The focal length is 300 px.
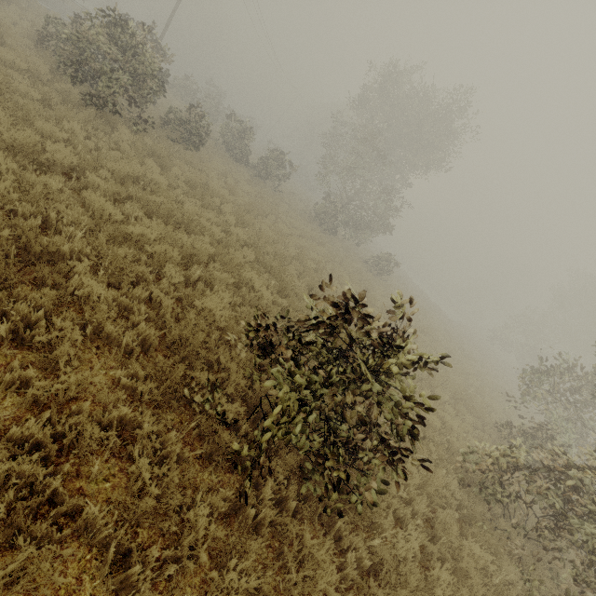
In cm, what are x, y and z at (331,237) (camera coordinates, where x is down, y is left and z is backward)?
(-473, -263, -2309)

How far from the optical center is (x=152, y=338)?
4.42 m

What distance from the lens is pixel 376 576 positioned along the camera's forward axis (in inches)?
165

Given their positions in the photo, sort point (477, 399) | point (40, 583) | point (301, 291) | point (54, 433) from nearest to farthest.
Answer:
point (40, 583), point (54, 433), point (301, 291), point (477, 399)

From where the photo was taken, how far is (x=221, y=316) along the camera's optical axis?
5738mm

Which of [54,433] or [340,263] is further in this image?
[340,263]

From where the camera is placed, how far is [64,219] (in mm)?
5156

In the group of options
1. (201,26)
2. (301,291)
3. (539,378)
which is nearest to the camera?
(301,291)

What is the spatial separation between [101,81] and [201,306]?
367 inches

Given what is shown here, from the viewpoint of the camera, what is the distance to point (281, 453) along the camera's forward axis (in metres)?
4.22

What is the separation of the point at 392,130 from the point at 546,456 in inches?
988

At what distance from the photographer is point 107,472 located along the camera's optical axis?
9.76 feet

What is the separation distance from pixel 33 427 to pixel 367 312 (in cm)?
345

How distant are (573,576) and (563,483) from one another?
154 centimetres

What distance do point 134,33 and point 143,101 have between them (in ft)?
6.73

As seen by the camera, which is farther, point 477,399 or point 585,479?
point 477,399

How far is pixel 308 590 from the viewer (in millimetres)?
3148

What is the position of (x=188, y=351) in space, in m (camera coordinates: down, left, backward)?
(0.84, 1.71, -4.66)

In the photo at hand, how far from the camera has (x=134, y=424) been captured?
3486 mm

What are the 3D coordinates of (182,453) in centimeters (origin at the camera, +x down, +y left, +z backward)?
(195, 145, -375)

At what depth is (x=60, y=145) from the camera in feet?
20.8

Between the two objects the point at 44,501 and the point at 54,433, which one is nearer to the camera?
the point at 44,501
